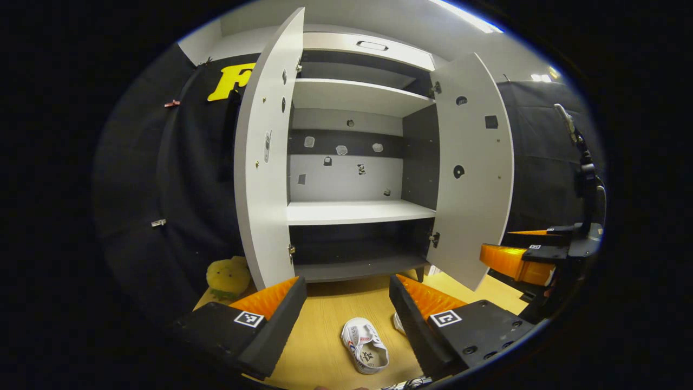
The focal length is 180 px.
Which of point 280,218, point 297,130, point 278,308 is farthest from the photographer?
point 297,130

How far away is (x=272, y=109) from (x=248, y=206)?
0.553 feet

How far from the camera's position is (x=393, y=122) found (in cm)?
69.7

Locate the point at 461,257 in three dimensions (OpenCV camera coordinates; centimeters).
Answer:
(31.8, 18.9, 36.7)

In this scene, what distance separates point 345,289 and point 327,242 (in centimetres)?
22.0

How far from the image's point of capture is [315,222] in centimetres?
42.0

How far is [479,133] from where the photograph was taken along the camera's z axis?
29.4cm

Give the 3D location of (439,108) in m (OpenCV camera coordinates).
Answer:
(0.299, -0.316, 0.420)

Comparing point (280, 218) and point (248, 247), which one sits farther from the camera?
point (280, 218)

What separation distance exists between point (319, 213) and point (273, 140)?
28.7 cm

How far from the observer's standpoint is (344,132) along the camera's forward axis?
654 mm

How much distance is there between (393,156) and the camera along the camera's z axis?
720mm

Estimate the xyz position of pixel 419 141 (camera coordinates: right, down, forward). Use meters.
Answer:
(0.281, -0.236, 0.574)

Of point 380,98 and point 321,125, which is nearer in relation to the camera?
point 380,98

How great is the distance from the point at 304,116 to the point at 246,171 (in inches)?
22.23

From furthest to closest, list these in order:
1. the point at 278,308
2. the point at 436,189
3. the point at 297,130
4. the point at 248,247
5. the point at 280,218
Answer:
1. the point at 297,130
2. the point at 436,189
3. the point at 280,218
4. the point at 248,247
5. the point at 278,308

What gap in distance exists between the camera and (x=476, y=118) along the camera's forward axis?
0.949 feet

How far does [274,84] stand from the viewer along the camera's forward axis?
0.190 m

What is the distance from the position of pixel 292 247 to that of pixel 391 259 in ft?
1.074

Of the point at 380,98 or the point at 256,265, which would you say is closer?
the point at 256,265

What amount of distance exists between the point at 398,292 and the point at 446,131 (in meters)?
0.501

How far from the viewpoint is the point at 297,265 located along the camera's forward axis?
489 mm

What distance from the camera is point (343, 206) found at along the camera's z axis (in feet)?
1.862
